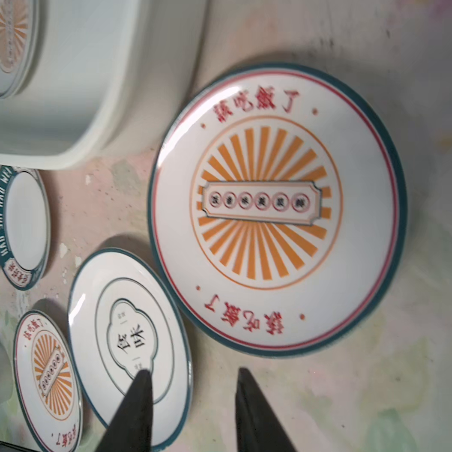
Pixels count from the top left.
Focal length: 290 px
Width-wise, the top plate at pixel (x=277, y=234) comes in at 18 cm.
